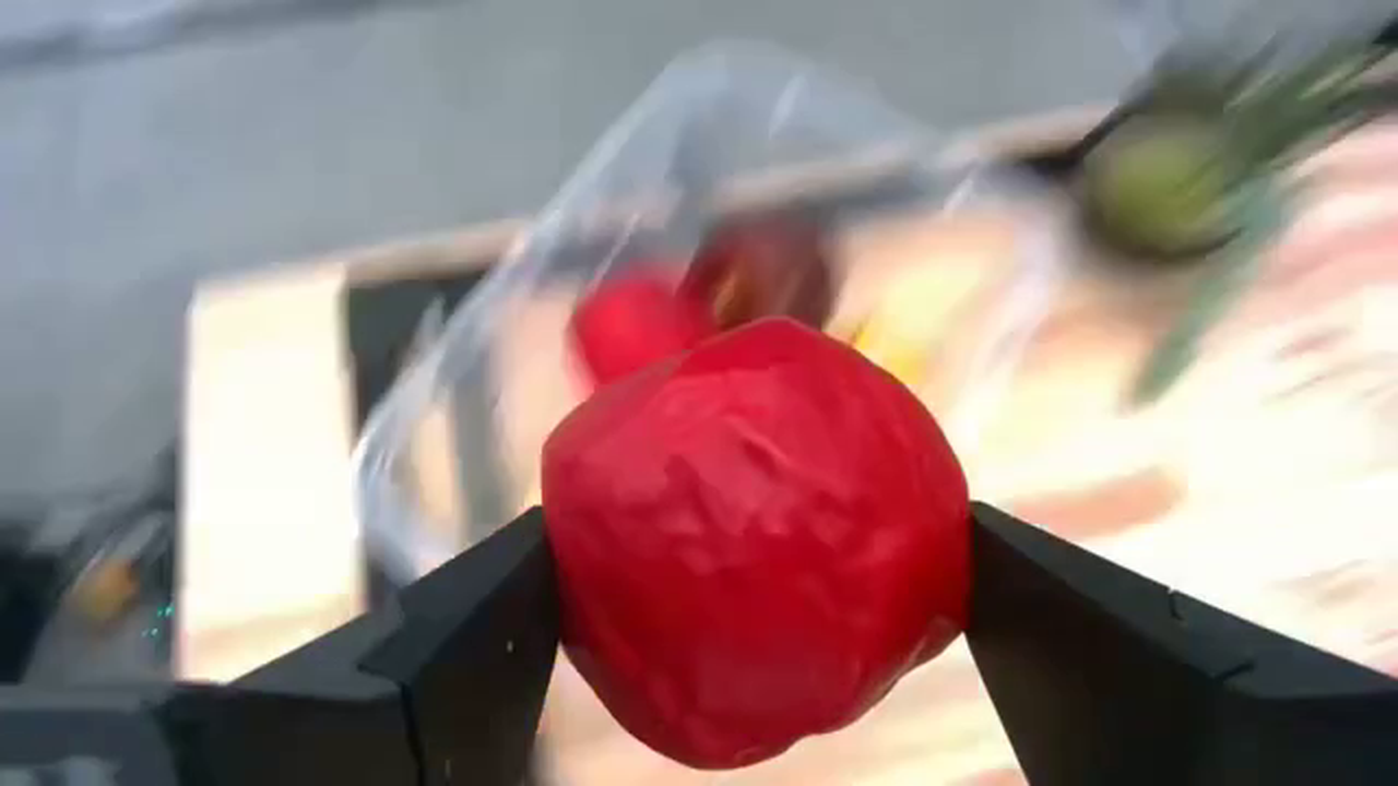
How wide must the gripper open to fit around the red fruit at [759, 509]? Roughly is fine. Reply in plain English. roughly 58mm
